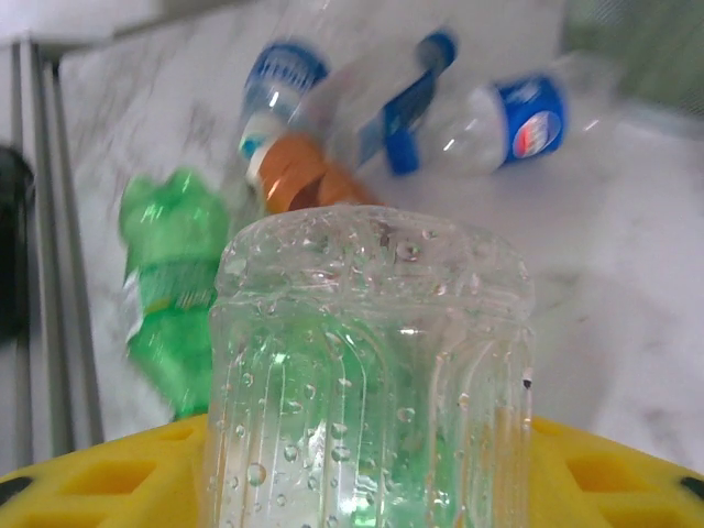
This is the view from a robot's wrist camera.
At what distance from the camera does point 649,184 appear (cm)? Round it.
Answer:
29 cm.
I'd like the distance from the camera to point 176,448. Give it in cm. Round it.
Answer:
7 cm.
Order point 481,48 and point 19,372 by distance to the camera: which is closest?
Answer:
Point 19,372.
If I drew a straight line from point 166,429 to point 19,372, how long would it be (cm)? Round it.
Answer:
25 cm.
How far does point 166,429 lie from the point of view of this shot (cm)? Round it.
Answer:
8 cm.
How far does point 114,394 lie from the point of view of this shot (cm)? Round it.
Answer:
24 cm.
